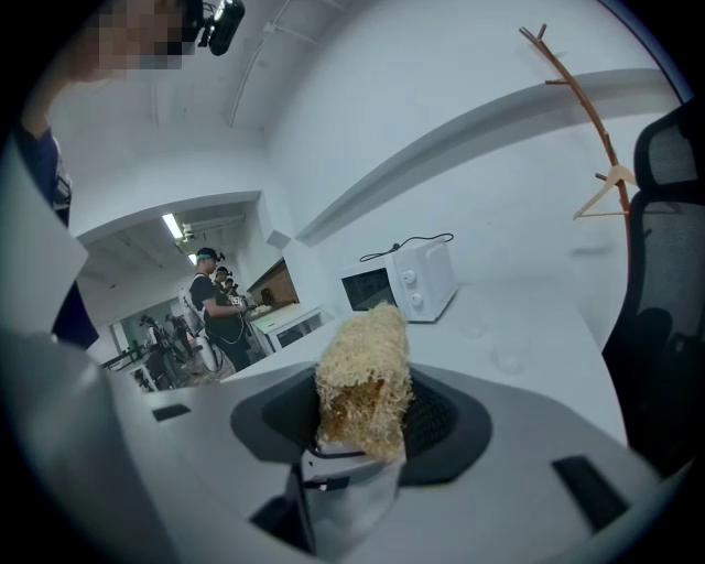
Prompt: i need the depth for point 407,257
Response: about 48.6 cm

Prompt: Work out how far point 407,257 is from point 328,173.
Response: about 98.6 cm

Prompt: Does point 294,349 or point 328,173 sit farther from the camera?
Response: point 328,173

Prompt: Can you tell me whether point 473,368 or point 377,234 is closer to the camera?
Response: point 473,368

